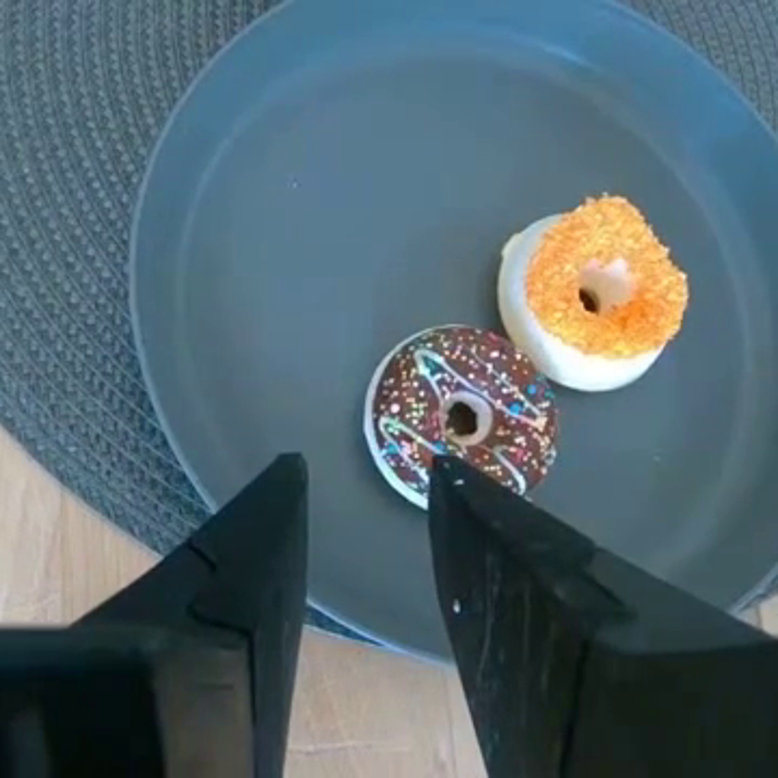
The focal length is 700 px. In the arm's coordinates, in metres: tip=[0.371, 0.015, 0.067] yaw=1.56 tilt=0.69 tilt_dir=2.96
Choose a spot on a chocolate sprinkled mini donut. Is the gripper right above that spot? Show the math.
Chocolate sprinkled mini donut: at (461, 418)
Where the gripper would land: (306, 548)
Error right in the picture ~ 0.039 m
Error up in the picture ~ 0.031 m
Picture right, in the arm's axes = (cos(yaw), sin(yaw)) = (cos(1.56), sin(1.56)) = (0.011, 1.000)
Picture up, in the arm's axes = (-sin(yaw), cos(yaw)) = (-1.000, 0.011)
Move = error right * picture right + error up * picture up = 0.039 * (0.011, 1.000) + 0.031 * (-1.000, 0.011) = (-0.031, 0.039) m
New position = tip + move = (0.371, 0.015) + (-0.031, 0.039) = (0.340, 0.054) m
Distance to move = sqrt((-0.031)**2 + 0.039**2) = 0.050 m
Lined up (within 0.02 m)? 0.050 >= 0.02, so no
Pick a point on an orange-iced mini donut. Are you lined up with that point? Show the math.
Orange-iced mini donut: at (595, 292)
Where the gripper would land: (306, 548)
Error right in the picture ~ 0.080 m
Error up in the picture ~ 0.069 m
Picture right, in the arm's axes = (cos(yaw), sin(yaw)) = (cos(1.56), sin(1.56)) = (0.011, 1.000)
Picture up, in the arm's axes = (-sin(yaw), cos(yaw)) = (-1.000, 0.011)
Move = error right * picture right + error up * picture up = 0.080 * (0.011, 1.000) + 0.069 * (-1.000, 0.011) = (-0.068, 0.081) m
New position = tip + move = (0.371, 0.015) + (-0.068, 0.081) = (0.303, 0.096) m
Distance to move = sqrt((-0.068)**2 + 0.081**2) = 0.106 m
Lined up (within 0.02 m)? 0.106 >= 0.02, so no
